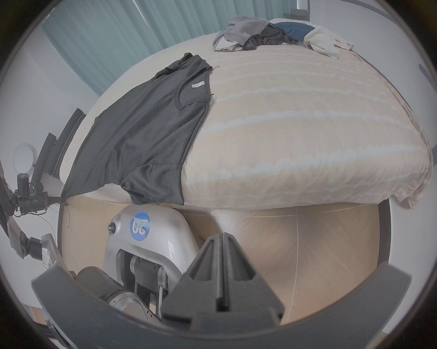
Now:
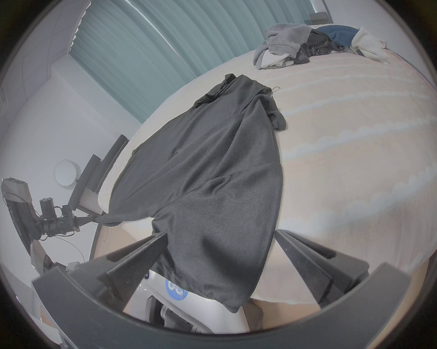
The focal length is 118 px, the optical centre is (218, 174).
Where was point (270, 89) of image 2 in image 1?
[211, 67]
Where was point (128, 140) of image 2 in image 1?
[84, 113]
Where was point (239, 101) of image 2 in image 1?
[187, 75]
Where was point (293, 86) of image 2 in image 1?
[228, 66]
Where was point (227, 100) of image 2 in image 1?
[181, 73]
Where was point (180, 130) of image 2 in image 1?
[142, 95]
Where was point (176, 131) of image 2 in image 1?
[138, 96]
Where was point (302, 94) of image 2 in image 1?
[231, 72]
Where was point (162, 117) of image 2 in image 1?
[125, 87]
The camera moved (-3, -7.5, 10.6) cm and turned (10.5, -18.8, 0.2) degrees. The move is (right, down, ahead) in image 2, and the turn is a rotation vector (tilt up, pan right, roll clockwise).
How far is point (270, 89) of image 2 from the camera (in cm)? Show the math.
In image 1: (211, 67)
Lens distortion: too large to triangulate
Depth by eye ≈ 19.5 cm
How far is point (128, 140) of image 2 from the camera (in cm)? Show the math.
In image 1: (84, 113)
Lens distortion: too large to triangulate
Depth by eye ≈ 199.0 cm
